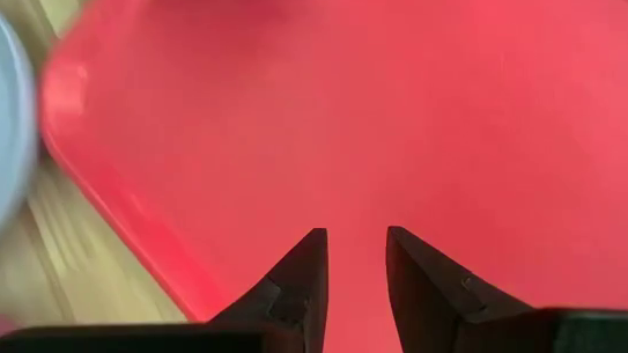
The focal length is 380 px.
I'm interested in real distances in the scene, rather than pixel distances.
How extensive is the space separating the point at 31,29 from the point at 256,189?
9.80 inches

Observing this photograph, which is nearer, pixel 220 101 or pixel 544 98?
pixel 544 98

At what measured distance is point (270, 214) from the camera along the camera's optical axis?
25.8cm

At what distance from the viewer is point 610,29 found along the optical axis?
218mm

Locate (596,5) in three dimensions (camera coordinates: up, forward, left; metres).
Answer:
(0.103, 0.220, -0.170)

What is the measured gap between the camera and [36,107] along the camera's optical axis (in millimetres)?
288

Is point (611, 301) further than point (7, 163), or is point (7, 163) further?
point (7, 163)

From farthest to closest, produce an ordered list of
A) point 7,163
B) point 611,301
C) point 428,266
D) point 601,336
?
point 7,163 → point 611,301 → point 428,266 → point 601,336

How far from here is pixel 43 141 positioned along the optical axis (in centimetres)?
31.0

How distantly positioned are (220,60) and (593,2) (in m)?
0.244

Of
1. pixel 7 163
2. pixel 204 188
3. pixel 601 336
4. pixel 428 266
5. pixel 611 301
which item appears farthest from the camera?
pixel 7 163

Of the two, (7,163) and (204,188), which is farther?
(7,163)

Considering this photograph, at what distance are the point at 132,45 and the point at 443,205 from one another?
0.260 meters

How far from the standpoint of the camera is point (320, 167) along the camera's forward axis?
252 millimetres

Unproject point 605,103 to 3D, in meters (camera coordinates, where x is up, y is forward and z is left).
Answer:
(0.043, 0.216, -0.172)

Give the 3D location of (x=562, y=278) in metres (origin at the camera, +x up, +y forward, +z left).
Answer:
(-0.059, 0.214, -0.145)

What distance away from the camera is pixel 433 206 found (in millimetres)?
234

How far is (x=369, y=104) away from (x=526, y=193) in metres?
0.111

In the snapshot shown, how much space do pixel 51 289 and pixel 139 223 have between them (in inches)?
4.16

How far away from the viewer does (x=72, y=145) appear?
28.4 cm

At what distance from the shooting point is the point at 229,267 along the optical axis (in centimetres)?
26.2

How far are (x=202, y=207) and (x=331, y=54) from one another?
0.140m

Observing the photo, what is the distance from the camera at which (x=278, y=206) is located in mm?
257
